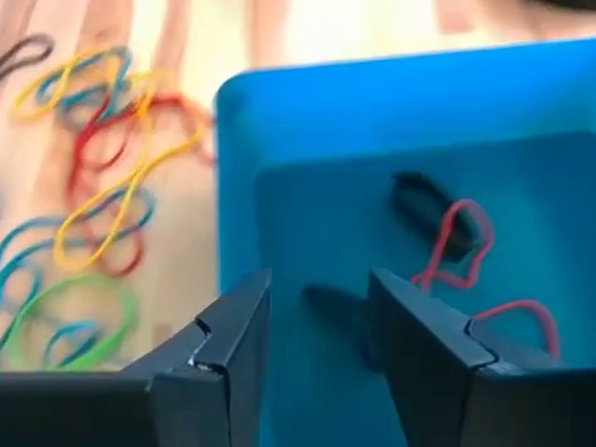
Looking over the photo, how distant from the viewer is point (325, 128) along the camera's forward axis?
23.6 cm

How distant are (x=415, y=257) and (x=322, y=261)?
0.168ft

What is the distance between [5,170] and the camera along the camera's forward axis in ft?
0.84

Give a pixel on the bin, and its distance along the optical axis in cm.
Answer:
[416,106], 22.8 cm

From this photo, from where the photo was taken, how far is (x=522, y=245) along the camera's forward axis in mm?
226

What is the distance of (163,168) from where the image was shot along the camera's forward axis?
10.03 inches

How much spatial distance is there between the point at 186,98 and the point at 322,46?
10.8 centimetres

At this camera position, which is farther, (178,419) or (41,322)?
(41,322)

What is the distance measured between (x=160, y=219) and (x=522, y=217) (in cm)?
21.0

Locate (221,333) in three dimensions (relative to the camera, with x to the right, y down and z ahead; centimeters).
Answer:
(-1.3, 1.9, 6.9)

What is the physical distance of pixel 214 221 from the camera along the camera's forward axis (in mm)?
237

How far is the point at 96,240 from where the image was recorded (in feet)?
0.76

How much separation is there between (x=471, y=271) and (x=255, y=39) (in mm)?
226

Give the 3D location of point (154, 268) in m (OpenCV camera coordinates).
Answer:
(-0.080, 0.025, 0.225)

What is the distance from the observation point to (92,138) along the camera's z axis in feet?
0.87

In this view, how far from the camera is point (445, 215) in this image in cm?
21.1

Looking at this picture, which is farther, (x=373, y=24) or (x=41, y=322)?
(x=373, y=24)

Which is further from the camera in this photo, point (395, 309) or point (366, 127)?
point (366, 127)
